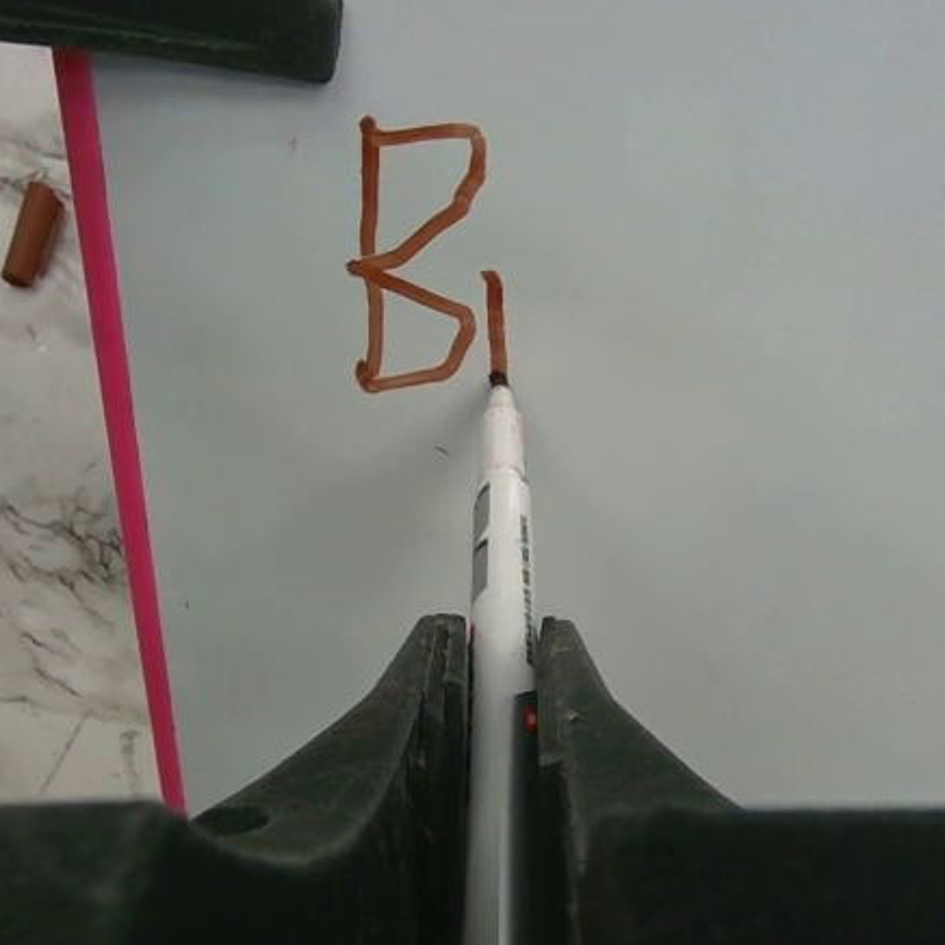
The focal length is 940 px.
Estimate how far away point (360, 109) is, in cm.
16.4
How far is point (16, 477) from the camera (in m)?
0.342
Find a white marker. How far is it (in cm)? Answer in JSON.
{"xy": [499, 536], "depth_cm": 15.3}
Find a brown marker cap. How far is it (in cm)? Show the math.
Position in the image: (31, 232)
Endpoints: (22, 287), (49, 184)
Apparent span = √((49 - 22)² + (287 - 184)²) = 106 px
Physical span ≈ 4.3 cm
Depth = focal length · physical span / apparent span = 940 · 4.3 / 106 = 38.1 cm
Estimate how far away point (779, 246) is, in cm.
18.2
